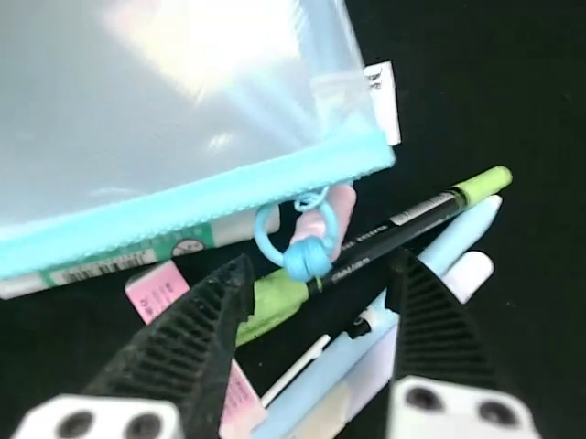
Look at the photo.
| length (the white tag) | 3.2 cm. |
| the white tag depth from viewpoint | 16.3 cm. |
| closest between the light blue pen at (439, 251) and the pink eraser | The pink eraser. |
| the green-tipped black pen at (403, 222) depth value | 15.2 cm. |
